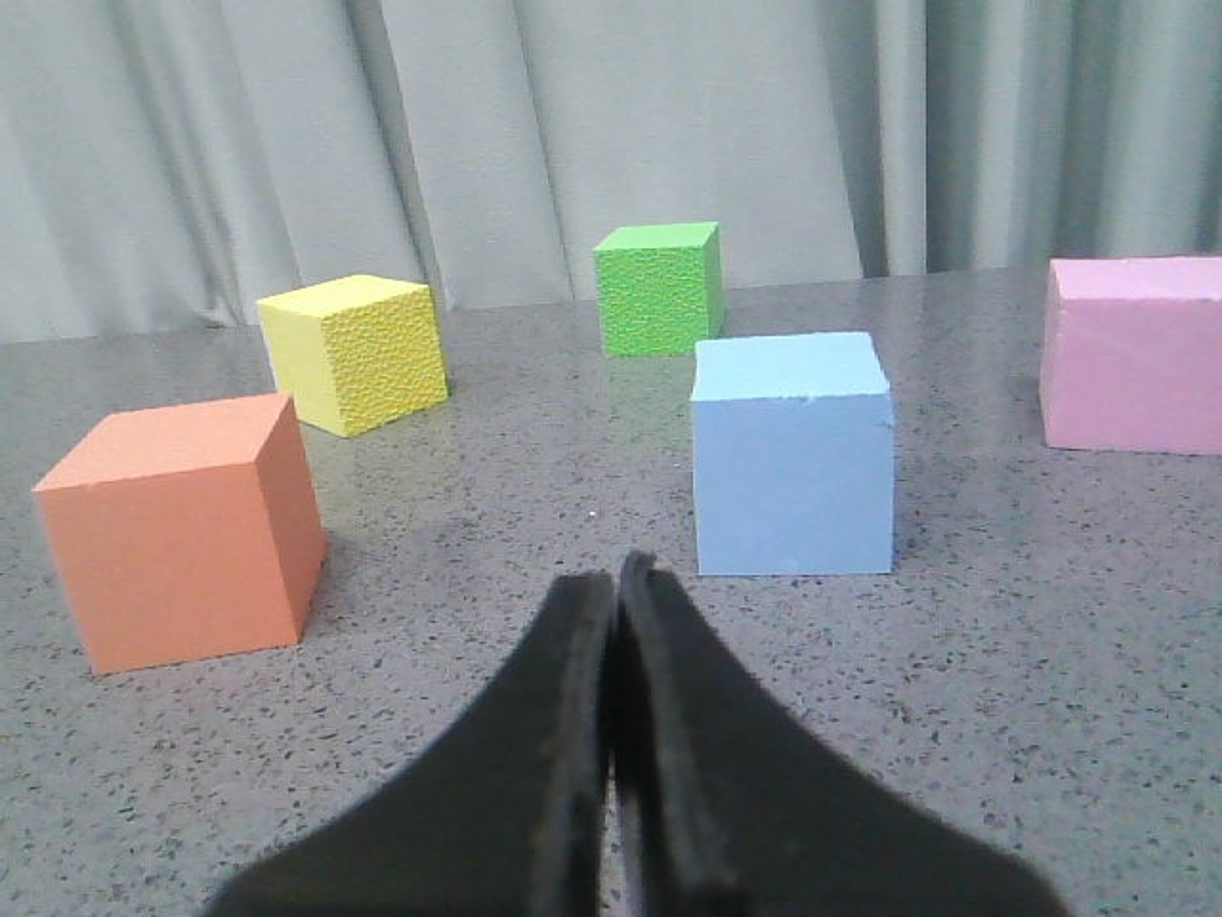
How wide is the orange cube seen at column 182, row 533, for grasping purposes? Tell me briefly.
The orange cube seen at column 182, row 533: about 8 cm.
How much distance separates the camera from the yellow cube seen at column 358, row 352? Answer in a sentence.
It's about 44 cm away.
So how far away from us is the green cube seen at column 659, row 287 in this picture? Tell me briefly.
50 cm or so.
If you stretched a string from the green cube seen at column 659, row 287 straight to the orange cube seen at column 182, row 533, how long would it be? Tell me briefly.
About 29 cm, straight-line.
